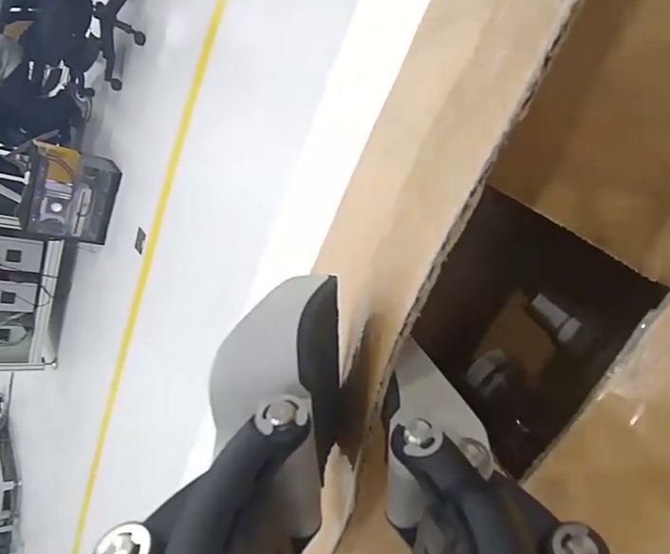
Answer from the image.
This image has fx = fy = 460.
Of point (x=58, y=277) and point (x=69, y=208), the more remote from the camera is point (x=58, y=277).
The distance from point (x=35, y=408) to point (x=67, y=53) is 2.59m.
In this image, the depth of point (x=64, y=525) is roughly 2.84m.
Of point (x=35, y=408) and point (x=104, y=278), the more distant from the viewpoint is point (x=35, y=408).
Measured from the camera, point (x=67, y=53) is 2.61m away.
